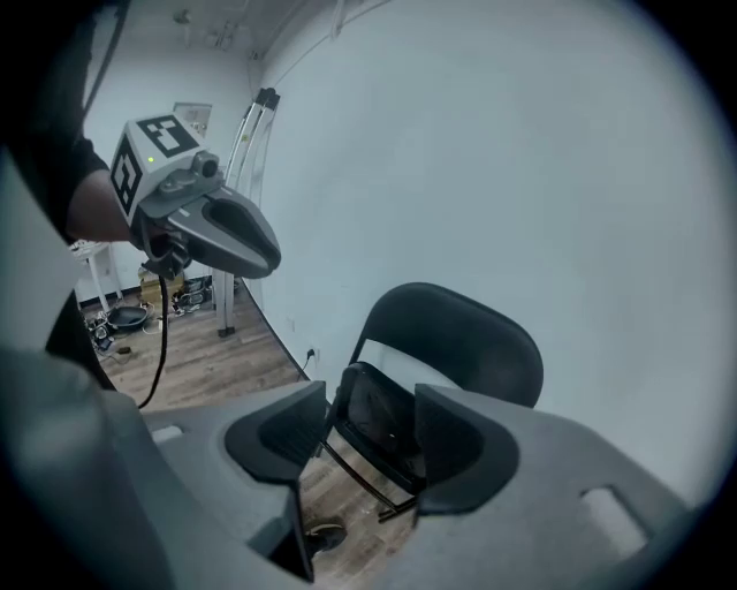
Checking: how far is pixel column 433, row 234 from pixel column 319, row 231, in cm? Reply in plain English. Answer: Measured in 3D, the distance from pixel column 433, row 234 to pixel column 319, row 231 is 45.4 cm.
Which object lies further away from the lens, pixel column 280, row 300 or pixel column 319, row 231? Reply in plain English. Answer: Depth comparison of pixel column 280, row 300 and pixel column 319, row 231: the farther is pixel column 280, row 300.
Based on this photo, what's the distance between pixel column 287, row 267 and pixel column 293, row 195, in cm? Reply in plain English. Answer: The direct distance between pixel column 287, row 267 and pixel column 293, row 195 works out to 37.5 cm.
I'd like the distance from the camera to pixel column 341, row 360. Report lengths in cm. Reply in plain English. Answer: Relative to the camera, pixel column 341, row 360 sits at a depth of 70.3 cm.
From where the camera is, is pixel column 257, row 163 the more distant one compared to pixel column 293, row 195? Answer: Yes.
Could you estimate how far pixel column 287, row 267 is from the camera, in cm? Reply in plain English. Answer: Seen from the camera, pixel column 287, row 267 lies at a depth of 87.5 cm.
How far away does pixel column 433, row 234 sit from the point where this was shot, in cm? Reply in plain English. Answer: The picture puts pixel column 433, row 234 at a depth of 36.8 cm.
